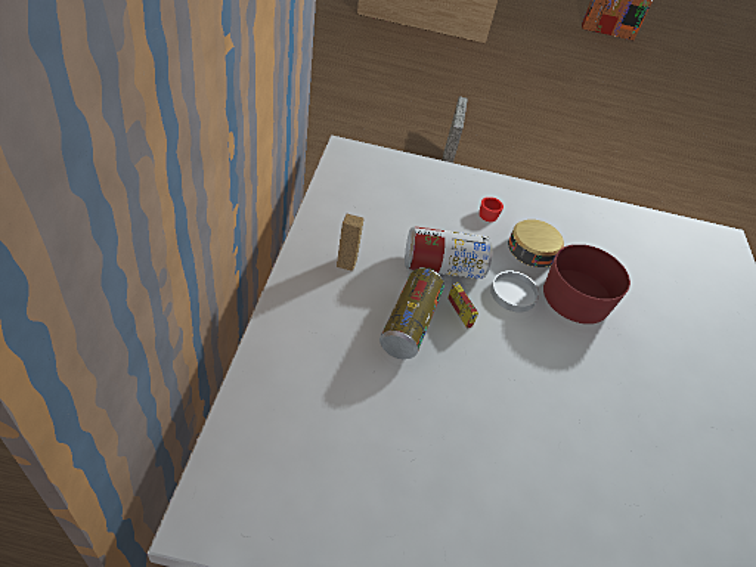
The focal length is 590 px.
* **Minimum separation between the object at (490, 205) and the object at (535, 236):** 1.5 inches
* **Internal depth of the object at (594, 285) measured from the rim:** 2.1 inches
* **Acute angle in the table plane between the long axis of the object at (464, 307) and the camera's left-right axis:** 66 degrees
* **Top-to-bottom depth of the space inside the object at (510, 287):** 0.4 inches
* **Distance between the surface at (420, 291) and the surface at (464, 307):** 3.0 inches
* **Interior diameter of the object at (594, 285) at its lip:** 4.3 inches
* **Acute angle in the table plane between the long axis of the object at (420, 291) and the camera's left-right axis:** 70 degrees
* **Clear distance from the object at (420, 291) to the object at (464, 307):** 0.5 inches
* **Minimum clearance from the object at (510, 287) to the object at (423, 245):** 0.6 inches
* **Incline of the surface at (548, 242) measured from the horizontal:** 0 degrees
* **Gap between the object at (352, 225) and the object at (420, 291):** 3.3 inches
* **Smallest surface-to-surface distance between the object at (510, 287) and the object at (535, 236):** 1.4 inches
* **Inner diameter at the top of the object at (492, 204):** 1.3 inches
